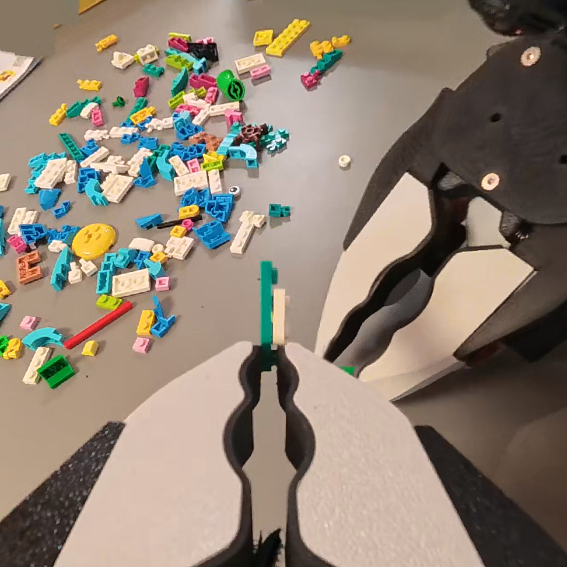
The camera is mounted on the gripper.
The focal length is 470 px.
1. Camera distance of the small teal-and-white plate assembly at (273, 307)?
13.8 centimeters
2. Taking point (280, 368) as the closer one, how much farther is point (409, 91)?
27.7 centimeters
3. Tell me the distance from the viewpoint to point (45, 239).
34.8 centimeters
4. Can you tell how far point (171, 423) is from the camera?
9.1 centimeters
5. Please tell me the depth of point (179, 181) as seen from the camera.
36.0 centimeters
